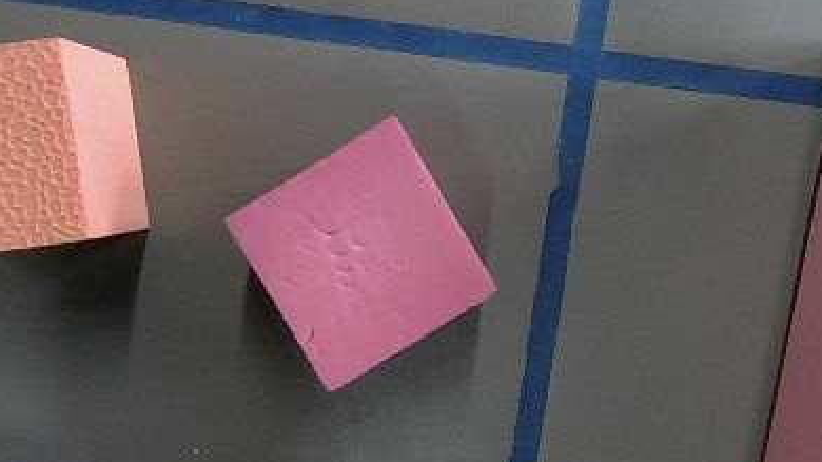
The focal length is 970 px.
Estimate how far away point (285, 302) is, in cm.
29.2
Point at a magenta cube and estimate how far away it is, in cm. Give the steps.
Position in the image: (359, 247)
Opposite edges: (309, 168), (415, 343)
Apparent span = √((415 - 309)² + (343 - 168)²) = 205 px
Actual span ≈ 6.1 cm
Depth = focal length × actual span / apparent span = 970 × 6.1 / 205 = 28.9 cm
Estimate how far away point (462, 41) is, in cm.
34.0
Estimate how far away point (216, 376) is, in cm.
35.4
